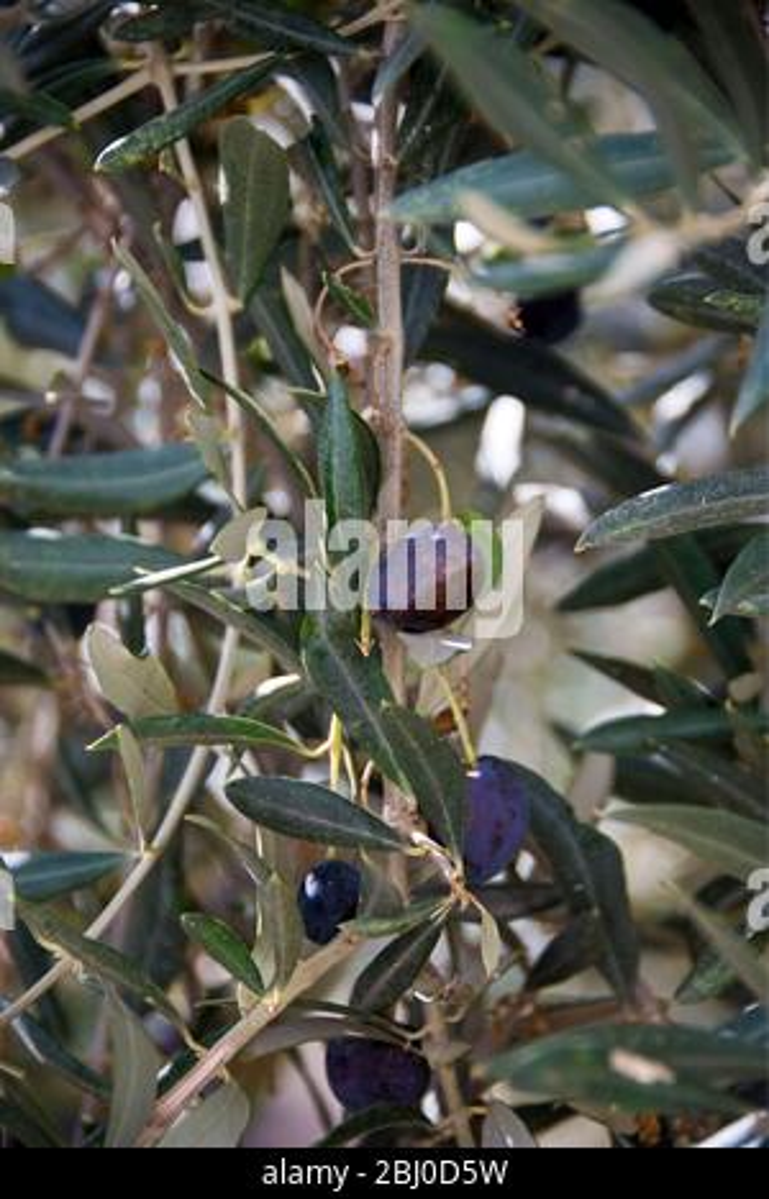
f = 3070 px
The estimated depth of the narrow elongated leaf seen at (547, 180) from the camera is 18.1 in.
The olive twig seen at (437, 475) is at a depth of 22.1 in.
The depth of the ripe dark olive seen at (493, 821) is 21.8 in.
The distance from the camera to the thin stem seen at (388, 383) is 21.4 in.
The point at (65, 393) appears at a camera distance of 27.7 in.
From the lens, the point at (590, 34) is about 17.4 in away.
